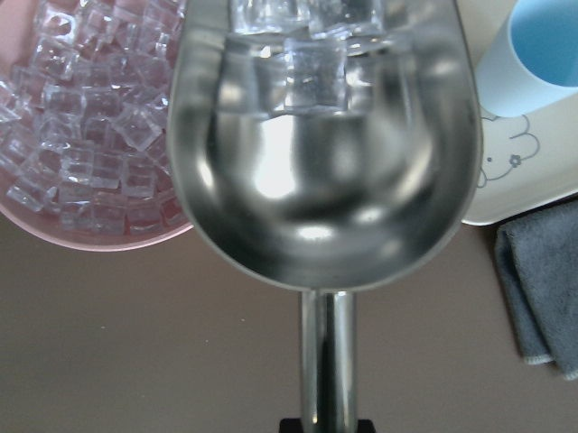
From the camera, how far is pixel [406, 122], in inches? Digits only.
5.4

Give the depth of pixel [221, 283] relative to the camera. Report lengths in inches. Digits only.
13.2

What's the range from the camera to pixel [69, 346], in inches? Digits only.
13.1

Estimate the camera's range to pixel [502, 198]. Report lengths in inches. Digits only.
13.2

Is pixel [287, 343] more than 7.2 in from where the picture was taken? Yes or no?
Yes

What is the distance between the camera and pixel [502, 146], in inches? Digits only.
13.4

